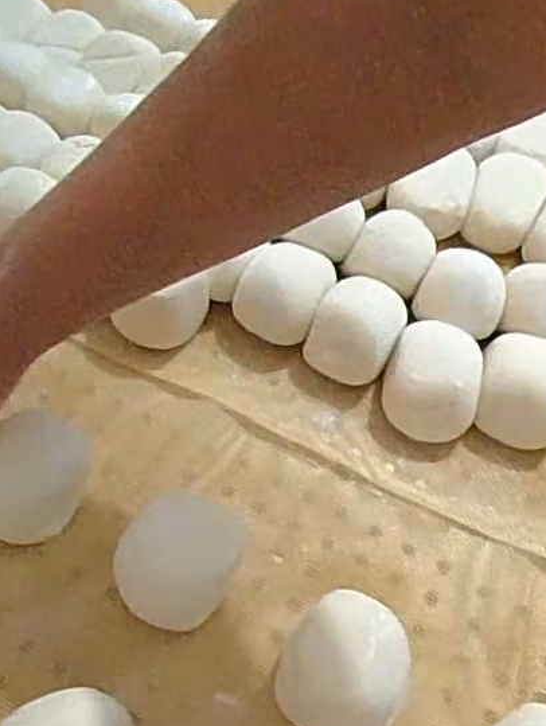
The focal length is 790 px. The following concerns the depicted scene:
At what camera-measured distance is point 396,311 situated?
1.646 feet

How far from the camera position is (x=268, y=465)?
45.0cm

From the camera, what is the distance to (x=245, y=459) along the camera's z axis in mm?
450

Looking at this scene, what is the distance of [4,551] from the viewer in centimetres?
38.9

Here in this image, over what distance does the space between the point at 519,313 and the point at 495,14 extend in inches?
11.00

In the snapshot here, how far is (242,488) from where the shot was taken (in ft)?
1.442

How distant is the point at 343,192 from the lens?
28.9cm

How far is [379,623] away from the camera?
0.344m

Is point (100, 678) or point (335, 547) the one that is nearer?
point (100, 678)

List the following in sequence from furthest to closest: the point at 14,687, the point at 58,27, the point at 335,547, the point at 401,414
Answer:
1. the point at 58,27
2. the point at 401,414
3. the point at 335,547
4. the point at 14,687

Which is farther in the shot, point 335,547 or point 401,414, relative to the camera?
point 401,414

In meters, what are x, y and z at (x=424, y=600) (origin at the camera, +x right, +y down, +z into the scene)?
(0.078, 0.124, 0.414)

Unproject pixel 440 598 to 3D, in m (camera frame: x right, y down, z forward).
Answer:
(0.087, 0.124, 0.416)

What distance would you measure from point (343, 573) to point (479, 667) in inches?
3.11

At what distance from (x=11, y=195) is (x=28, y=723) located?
0.310 metres

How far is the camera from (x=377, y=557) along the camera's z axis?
16.73 inches

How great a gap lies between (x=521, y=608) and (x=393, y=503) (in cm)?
8.4

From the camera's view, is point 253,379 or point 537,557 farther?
point 253,379

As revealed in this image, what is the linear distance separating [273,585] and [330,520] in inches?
2.03

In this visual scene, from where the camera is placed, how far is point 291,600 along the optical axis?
39.9 cm

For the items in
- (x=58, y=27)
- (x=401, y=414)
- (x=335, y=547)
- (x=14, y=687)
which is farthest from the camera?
(x=58, y=27)

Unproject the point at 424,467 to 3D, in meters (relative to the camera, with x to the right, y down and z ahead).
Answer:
(0.087, 0.061, 0.467)

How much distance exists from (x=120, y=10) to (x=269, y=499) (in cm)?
41.6
